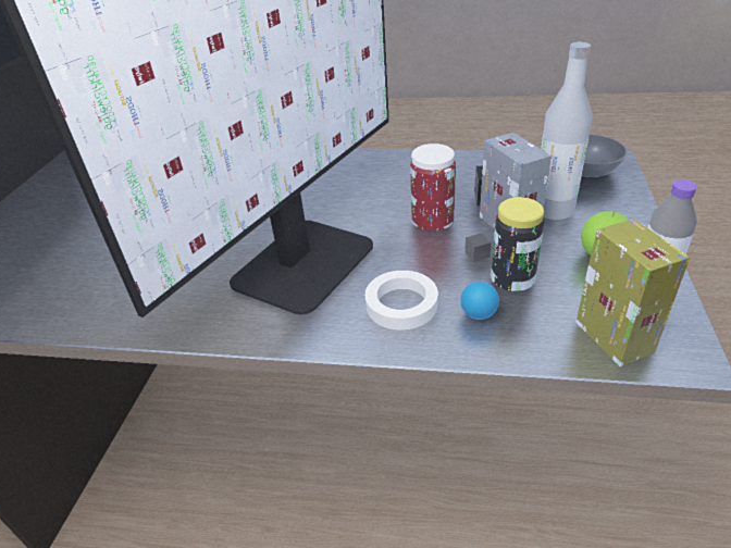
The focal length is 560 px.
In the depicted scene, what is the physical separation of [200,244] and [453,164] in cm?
45.2

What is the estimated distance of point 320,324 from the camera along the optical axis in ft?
2.80

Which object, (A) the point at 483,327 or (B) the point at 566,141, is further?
(B) the point at 566,141

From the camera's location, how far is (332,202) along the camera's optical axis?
1125 millimetres

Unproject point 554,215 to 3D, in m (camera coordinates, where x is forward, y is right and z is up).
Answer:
(1.022, 0.348, 0.107)

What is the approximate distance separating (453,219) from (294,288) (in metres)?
0.33

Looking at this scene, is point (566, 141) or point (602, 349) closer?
point (602, 349)

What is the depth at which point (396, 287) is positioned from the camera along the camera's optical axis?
90.1 centimetres

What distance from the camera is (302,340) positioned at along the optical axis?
0.83m

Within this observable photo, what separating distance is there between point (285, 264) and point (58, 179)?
67.3 centimetres

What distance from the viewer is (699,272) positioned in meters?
2.04

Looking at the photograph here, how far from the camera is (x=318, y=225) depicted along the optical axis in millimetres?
1046

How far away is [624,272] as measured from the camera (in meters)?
0.68

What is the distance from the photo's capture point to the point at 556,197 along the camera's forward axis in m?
1.00

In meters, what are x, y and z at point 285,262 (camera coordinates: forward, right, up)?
(0.949, -0.134, 0.019)

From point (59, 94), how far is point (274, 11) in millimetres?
318

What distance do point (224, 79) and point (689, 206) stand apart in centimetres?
64.6

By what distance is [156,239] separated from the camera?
67.0 cm

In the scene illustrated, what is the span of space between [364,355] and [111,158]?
40.9 cm

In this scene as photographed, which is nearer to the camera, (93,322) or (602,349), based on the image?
(602,349)

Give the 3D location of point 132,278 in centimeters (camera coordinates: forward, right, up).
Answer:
(65.7, -26.9, -0.6)
